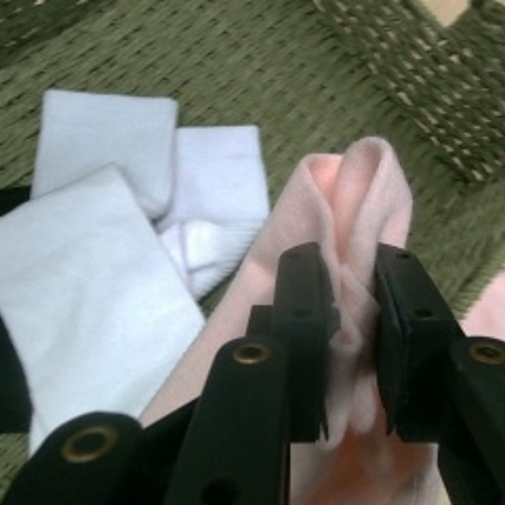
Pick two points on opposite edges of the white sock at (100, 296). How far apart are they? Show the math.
Real size ≈ 7.9 cm
Endpoints: (10, 335), (173, 266)
Apparent size = sqrt((173 - 10)^2 + (335 - 266)^2) = 177 px
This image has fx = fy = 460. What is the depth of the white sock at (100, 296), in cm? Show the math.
Distance = focal length * real size / apparent size = 460 * 7.9 / 177 = 20.5 cm
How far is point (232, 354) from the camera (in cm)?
7.0
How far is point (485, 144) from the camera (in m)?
0.281
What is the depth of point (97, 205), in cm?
21.9
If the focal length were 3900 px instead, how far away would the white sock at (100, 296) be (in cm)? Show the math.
Distance = focal length * real size / apparent size = 3900 * 7.9 / 177 = 174.1 cm
